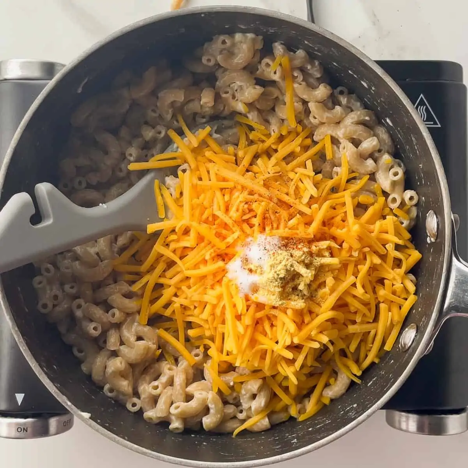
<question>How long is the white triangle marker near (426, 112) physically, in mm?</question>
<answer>roughly 17 millimeters</answer>
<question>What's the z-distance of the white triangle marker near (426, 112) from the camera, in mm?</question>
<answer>roughly 408 millimeters</answer>
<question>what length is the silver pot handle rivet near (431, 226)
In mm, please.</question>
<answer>roughly 15 millimeters</answer>
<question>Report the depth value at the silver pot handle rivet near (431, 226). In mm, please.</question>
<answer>roughly 389 millimeters</answer>
